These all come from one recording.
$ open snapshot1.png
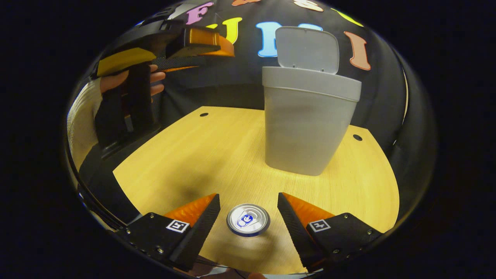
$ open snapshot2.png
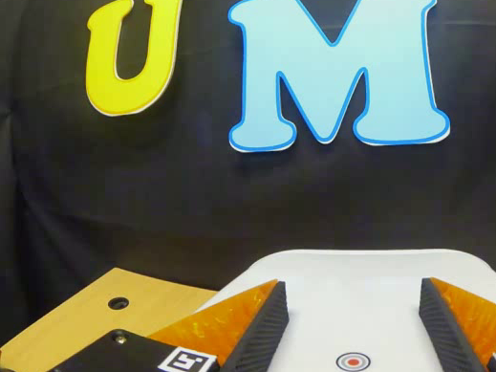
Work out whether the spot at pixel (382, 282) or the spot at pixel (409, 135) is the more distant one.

The spot at pixel (409, 135)

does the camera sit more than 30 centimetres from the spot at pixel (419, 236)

Yes

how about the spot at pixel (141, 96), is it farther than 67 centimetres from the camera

No

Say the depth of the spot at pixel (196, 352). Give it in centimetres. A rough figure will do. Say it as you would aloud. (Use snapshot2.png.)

Nine centimetres

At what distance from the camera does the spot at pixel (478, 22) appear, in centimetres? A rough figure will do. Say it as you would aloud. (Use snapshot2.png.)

Twenty-nine centimetres

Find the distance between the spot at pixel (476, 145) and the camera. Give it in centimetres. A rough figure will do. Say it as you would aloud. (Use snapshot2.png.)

Thirty-six centimetres

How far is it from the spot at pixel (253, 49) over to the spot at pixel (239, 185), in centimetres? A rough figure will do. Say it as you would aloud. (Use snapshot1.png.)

Sixty-seven centimetres

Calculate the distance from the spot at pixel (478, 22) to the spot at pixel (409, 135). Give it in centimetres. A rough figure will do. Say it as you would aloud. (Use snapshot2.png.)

Twenty-four centimetres

